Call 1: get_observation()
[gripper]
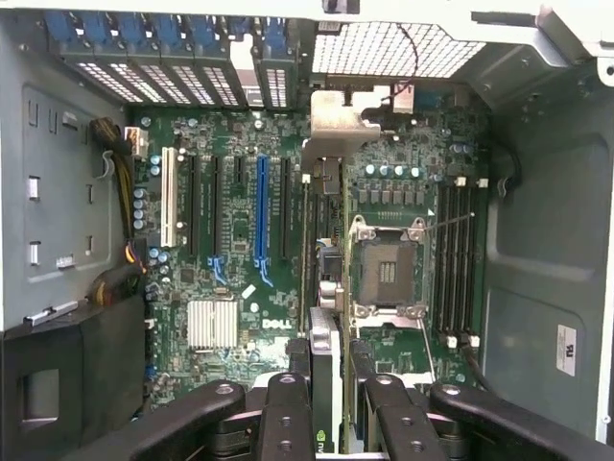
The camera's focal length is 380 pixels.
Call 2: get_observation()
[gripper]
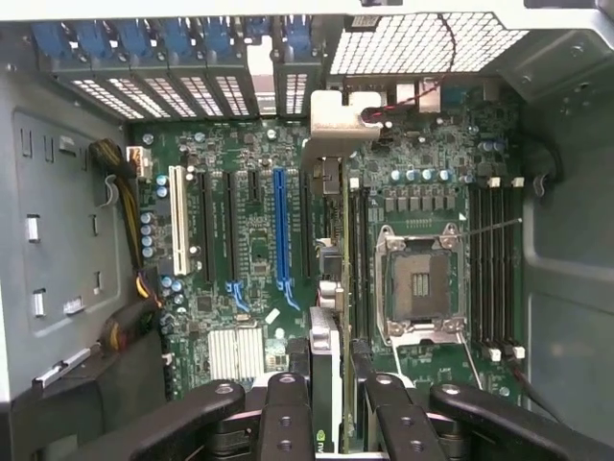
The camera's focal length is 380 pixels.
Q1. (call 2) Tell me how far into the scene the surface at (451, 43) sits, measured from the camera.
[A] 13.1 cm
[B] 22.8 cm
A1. B

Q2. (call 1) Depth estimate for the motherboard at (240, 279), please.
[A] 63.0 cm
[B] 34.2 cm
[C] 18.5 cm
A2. B

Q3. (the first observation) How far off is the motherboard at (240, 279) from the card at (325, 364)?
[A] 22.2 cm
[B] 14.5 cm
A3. A

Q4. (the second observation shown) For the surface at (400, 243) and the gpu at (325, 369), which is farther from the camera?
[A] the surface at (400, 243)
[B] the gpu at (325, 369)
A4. A

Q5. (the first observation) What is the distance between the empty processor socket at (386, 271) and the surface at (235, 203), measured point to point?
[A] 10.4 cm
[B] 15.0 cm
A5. B

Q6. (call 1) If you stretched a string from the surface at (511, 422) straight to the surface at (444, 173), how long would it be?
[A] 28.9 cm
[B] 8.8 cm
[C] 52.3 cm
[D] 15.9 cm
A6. A

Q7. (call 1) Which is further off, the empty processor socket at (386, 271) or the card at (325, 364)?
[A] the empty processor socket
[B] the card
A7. A

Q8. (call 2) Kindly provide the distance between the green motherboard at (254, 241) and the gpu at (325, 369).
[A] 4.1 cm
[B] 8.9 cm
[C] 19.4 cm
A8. C

